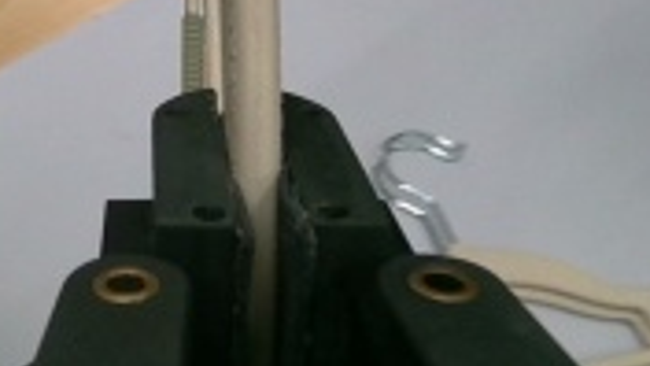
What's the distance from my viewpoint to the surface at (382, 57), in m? 0.519
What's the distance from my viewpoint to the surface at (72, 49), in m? 0.485
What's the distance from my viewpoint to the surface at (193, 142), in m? 0.095
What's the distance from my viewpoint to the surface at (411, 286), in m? 0.078
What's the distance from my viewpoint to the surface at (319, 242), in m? 0.082
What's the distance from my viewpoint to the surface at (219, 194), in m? 0.085
